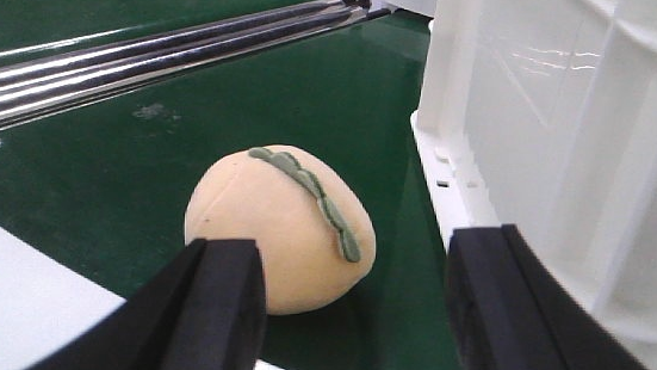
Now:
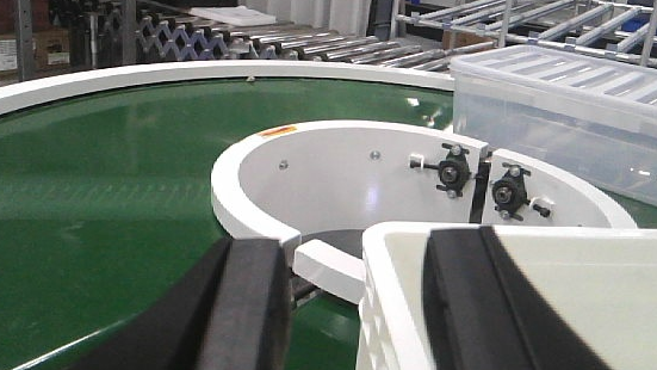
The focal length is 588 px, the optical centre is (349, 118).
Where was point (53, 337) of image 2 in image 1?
[143, 13]
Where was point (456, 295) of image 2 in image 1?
on the gripper
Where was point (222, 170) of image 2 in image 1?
out of view
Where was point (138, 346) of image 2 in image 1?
on the gripper
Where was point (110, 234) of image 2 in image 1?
out of view
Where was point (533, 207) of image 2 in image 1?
out of view
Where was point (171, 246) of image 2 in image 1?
out of view
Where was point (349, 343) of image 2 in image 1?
[422, 40]
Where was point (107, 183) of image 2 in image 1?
out of view
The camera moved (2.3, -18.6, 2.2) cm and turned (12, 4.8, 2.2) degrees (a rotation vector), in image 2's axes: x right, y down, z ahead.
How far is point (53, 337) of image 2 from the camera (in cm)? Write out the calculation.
Match in image 1: (143, 13)
Lens distortion: small
Without the rotation = (143, 13) rotated by (-12, -4.8, -2.2) degrees = (88, 145)
Shift in y = 145 - 337 = -192 px
Pixels from centre = 145 - 118 = 27 px
Depth = (focal length * move down - pixels from centre * move ahead) / shift = (588 * (-18.6) - 27 * 2.2) / (-192) = (-10936.8 - 59.4) / (-192) = -10996.2 / (-192) = 57.3 cm
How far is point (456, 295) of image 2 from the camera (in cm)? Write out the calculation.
Match in image 1: it moves with the camera, so can't triangulate
Estimated depth: about 9.5 cm
